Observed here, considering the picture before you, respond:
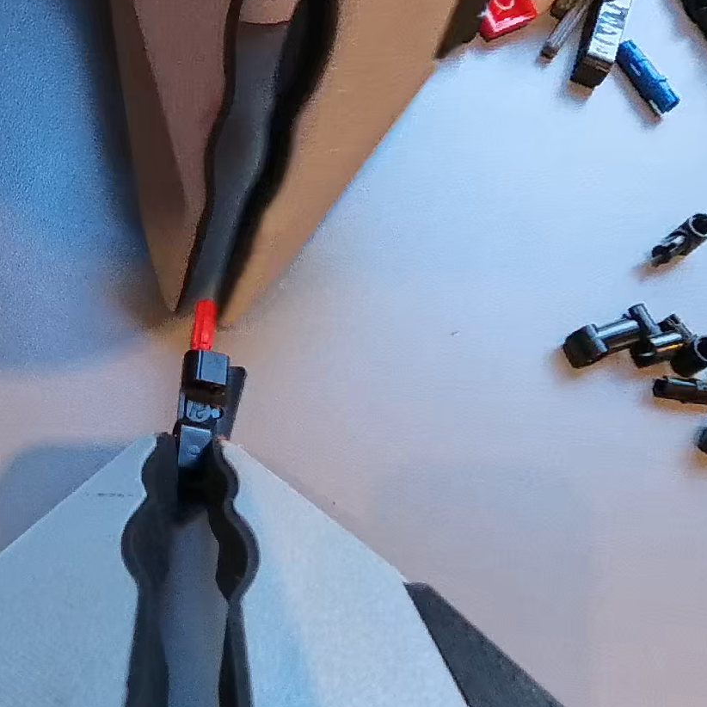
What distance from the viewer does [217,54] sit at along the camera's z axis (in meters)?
0.14

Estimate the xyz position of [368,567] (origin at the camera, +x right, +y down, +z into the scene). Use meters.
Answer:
(0.002, 0.031, 0.097)

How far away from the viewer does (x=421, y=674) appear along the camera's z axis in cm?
7.9

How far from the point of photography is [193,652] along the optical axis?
0.13 metres

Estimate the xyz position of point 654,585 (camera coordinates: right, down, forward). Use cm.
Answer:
(6.7, 5.6, 17.0)

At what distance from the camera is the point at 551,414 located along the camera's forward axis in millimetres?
184

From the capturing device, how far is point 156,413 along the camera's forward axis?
0.15m

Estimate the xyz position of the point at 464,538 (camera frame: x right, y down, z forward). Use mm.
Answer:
(24, 44, 161)

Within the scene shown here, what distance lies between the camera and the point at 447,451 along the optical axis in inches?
6.73

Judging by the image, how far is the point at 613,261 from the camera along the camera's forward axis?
8.35 inches

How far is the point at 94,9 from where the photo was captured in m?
0.20

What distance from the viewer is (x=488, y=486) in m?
0.17
